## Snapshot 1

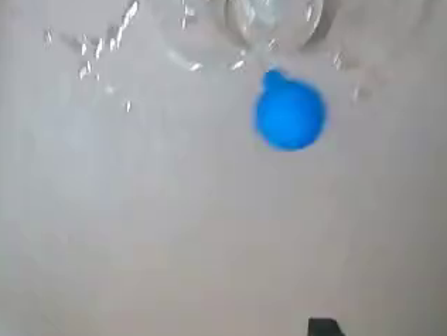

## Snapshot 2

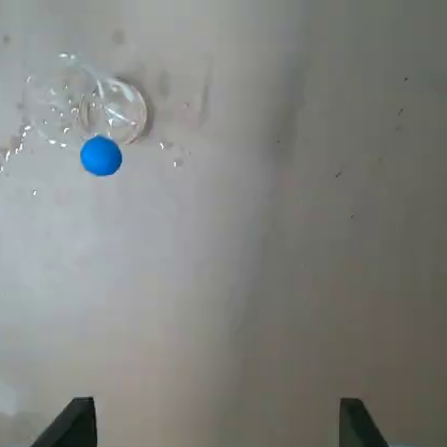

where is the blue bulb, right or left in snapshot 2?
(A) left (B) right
(A)

